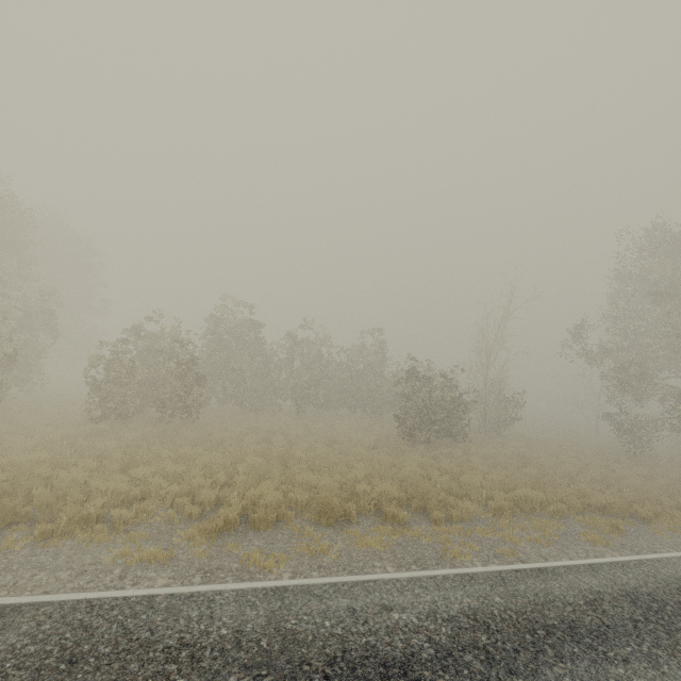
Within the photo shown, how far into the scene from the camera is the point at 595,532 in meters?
9.06

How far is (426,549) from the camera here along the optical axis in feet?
24.4

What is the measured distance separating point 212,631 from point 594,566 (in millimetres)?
7579

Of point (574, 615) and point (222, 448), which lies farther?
point (222, 448)

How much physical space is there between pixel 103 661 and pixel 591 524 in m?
11.8

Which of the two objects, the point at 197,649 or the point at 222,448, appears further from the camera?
the point at 222,448

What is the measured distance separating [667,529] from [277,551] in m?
11.8

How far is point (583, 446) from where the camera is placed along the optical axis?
80.4 ft

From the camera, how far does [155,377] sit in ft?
59.0

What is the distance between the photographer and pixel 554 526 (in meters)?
9.43

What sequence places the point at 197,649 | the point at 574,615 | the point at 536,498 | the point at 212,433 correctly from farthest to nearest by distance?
the point at 212,433 > the point at 536,498 > the point at 574,615 > the point at 197,649

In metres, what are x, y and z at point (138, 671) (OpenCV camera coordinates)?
(-2.15, 3.54, 3.64)

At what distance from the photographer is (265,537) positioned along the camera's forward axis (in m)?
7.20

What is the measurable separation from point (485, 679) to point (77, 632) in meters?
4.88

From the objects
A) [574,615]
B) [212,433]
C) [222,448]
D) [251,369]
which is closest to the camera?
[574,615]

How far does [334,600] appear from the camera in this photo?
17.0 feet

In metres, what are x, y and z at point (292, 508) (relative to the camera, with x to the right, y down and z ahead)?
(-1.27, 4.40, 8.94)

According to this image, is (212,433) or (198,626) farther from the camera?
(212,433)

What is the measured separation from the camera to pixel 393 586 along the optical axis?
5.70 m

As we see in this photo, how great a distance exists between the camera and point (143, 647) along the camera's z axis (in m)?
3.96

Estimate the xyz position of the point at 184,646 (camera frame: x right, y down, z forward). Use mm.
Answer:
(-1846, 3622, 4031)

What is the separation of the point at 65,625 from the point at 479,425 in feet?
82.2
